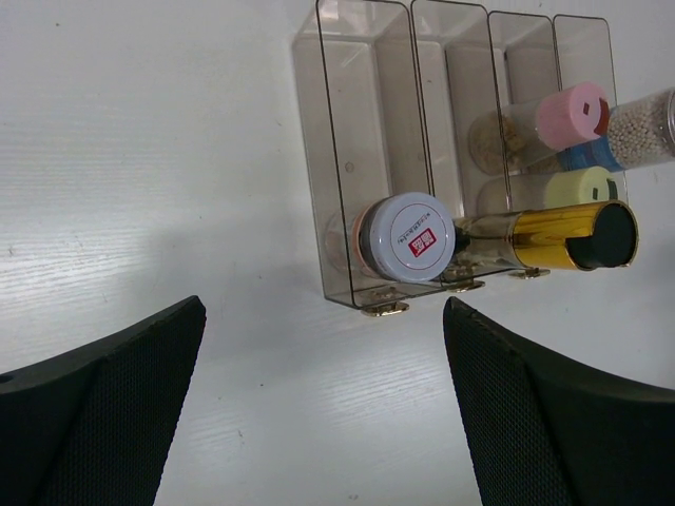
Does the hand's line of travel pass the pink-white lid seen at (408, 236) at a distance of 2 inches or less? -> no
